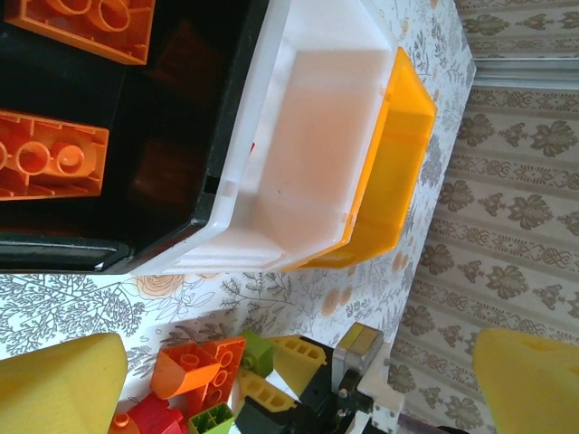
Can you tell how far the black bin at 172,136 is from the camera? Use inches. Answer in JSON.
Answer: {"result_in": 5.8}
Okay, pixel 335,116 versus pixel 205,202: which one's closer to the camera? Answer in JSON.
Answer: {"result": "pixel 205,202"}
Check which of pixel 289,229 and pixel 162,185 is farther from the camera. Answer in JSON.
Answer: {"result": "pixel 289,229"}
Judging by depth only, is pixel 138,52 nearer to the viewer than pixel 365,162? Answer in JSON.
Answer: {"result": true}
what is distance of pixel 496,144 to the camera
Use inches. Answer in JSON.
Answer: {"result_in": 27.7}
What distance is there between the black bin at 172,136 and pixel 496,144? Use inches. Answer in JSON.
Answer: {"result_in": 28.8}
